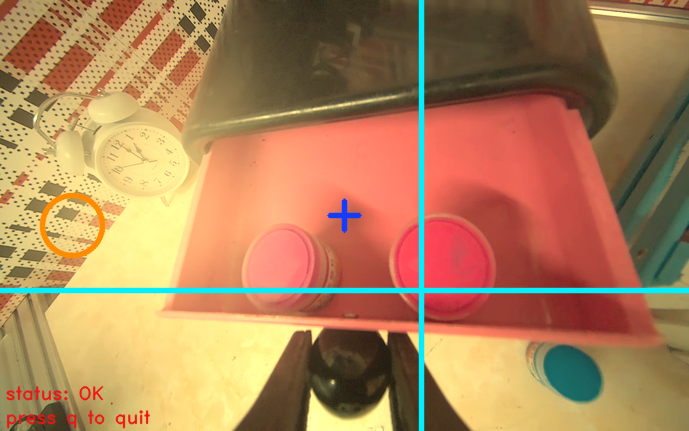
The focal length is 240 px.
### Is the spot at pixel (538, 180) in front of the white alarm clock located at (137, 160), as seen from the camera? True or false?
true

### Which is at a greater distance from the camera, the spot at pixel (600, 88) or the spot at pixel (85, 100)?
the spot at pixel (85, 100)

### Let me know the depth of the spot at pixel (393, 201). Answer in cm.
12.3 cm

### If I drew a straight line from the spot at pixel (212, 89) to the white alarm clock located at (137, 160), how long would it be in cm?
29.6 cm

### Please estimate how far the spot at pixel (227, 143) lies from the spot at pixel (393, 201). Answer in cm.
9.7 cm

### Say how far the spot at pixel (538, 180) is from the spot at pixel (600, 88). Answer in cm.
3.6 cm

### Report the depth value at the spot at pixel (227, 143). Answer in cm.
13.5 cm

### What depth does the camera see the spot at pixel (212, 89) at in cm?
12.4 cm

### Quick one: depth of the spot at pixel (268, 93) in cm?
11.0 cm

